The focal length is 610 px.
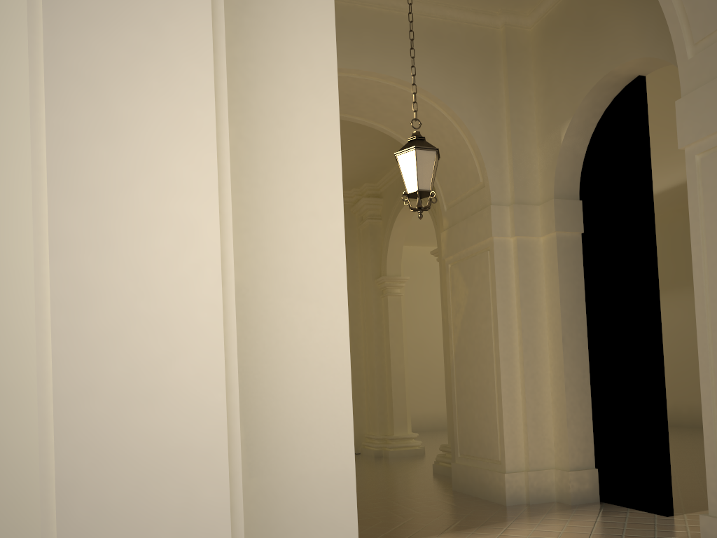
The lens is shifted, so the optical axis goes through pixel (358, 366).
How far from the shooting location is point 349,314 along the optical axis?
609 inches

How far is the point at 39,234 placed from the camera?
6.63 feet

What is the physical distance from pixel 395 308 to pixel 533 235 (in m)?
6.55

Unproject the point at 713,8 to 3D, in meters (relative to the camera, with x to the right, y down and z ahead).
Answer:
(2.85, -2.88, 4.92)

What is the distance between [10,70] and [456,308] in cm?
673

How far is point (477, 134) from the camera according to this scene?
27.0 feet

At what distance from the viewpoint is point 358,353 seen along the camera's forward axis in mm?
15465

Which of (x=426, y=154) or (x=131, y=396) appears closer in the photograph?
(x=131, y=396)

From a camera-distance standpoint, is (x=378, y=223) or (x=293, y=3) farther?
(x=378, y=223)

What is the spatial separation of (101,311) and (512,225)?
7062 millimetres

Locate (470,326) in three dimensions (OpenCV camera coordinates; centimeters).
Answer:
(162, -59, 886)

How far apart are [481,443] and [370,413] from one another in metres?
6.69

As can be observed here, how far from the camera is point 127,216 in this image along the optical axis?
6.82 ft

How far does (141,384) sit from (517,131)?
7.62 meters

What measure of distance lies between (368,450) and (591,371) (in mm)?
7506

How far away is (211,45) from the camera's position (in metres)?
2.20

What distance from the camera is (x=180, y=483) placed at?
2.09m

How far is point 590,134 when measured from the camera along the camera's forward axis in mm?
7963

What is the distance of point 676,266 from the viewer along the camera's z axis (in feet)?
62.4

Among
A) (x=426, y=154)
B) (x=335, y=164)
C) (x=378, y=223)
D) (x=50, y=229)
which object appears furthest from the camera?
(x=378, y=223)

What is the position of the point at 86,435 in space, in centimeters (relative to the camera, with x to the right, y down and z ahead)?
(-89, 22, 201)

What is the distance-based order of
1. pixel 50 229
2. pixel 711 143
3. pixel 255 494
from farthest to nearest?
pixel 711 143 > pixel 255 494 > pixel 50 229
